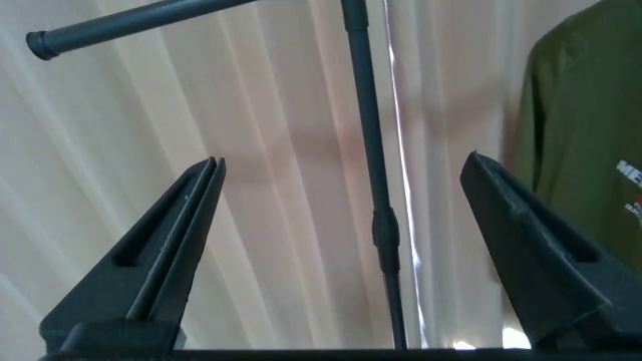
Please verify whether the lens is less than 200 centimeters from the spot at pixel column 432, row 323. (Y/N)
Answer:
Y
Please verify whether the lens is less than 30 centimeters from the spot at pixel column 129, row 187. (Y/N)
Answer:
N
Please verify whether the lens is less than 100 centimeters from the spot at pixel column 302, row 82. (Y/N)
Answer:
Y
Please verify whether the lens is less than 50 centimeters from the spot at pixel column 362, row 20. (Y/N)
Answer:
Y
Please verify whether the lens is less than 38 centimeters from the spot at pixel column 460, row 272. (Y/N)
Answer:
N
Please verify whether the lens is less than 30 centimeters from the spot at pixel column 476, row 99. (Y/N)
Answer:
N
